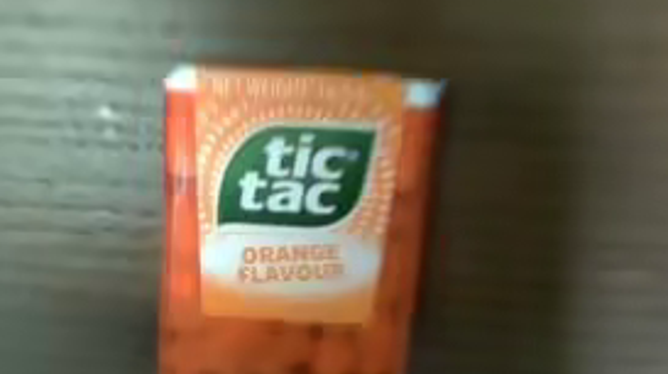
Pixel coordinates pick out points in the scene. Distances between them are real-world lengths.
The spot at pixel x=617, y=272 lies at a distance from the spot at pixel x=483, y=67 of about four centimetres.
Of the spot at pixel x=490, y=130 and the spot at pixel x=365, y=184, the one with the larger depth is the spot at pixel x=490, y=130.
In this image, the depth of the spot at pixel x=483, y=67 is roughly thirteen centimetres.
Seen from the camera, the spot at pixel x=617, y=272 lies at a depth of fourteen centimetres.
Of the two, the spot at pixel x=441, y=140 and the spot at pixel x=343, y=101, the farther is the spot at pixel x=441, y=140.
